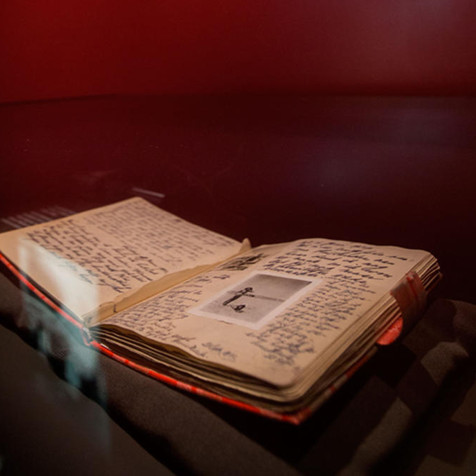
Point (363, 17) or the open book, farther from camera? Point (363, 17).
the camera and the black and white photograph at (255, 299) more than 9.9 inches apart? Answer yes or no. Yes.
Guess how far point (362, 25) is from the lens. Use inches. 17.1 inches.
how about point (70, 373), is it farther than 6.7 inches from the camera
Answer yes or no. Yes.
Say the depth of point (400, 319). Use inches. 12.0 inches.
Find the distance between the black and white photograph at (255, 299) and the open book at (218, 301). Use inches. 0.8 inches.
Calculate the distance from point (362, 25) to point (70, 373). Use inches. 12.3 inches.
Say how far point (400, 319) is from point (363, 17). Use inches. 9.2 inches.
